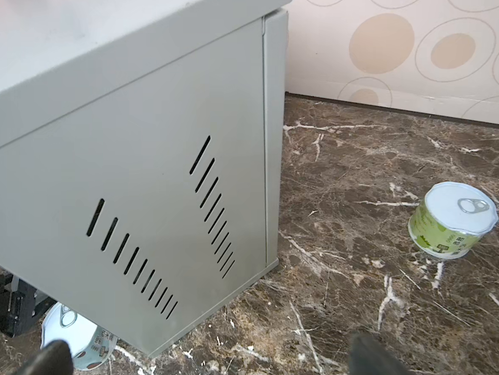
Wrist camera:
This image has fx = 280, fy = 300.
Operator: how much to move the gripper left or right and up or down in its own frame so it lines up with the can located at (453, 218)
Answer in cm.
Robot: Right 30.5cm, then down 10.0cm.
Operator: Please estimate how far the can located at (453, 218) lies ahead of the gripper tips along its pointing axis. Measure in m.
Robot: 0.233m.
